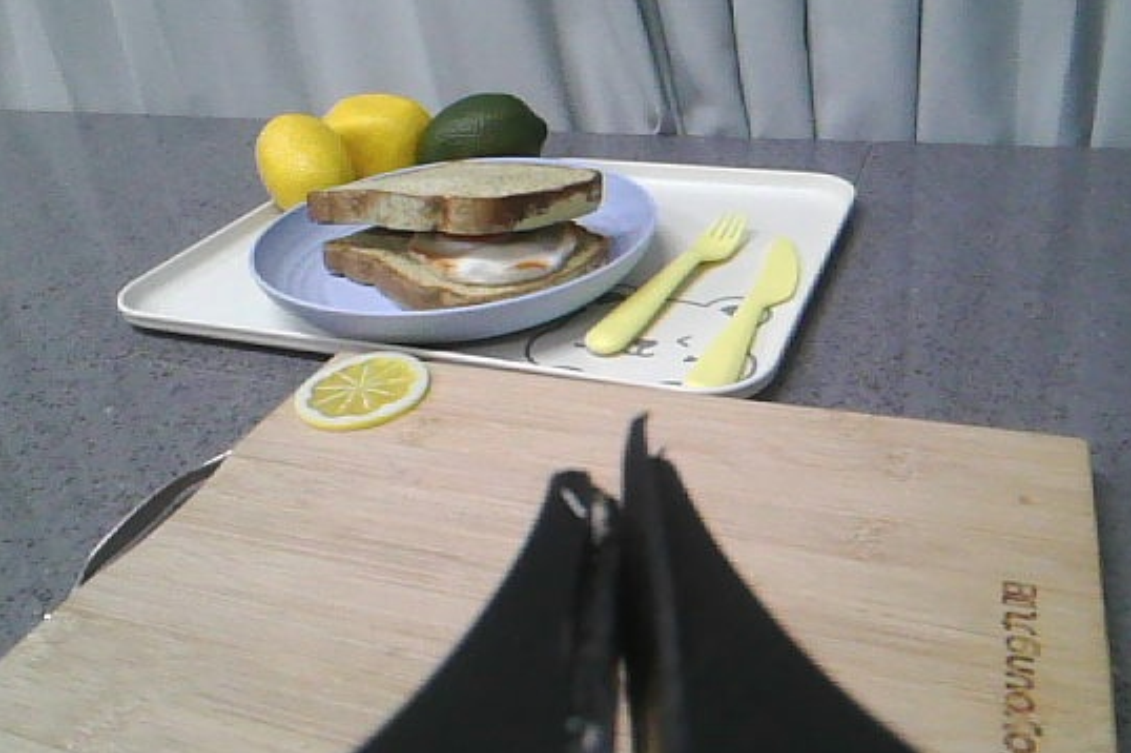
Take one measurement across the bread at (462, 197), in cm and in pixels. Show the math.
True size ≈ 16.3 cm
Endpoints: (307, 197), (600, 197)
Size in pixels = 600 − 307 = 293 px
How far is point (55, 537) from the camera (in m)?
0.414
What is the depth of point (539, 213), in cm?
51.5
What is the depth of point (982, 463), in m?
0.377
